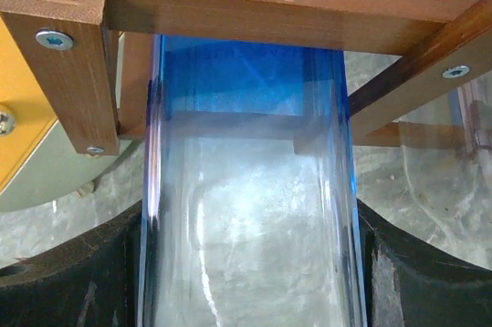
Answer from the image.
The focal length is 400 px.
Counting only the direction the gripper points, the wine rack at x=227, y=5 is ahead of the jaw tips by 0.7 cm.
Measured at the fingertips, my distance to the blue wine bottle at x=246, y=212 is 3.8 cm.
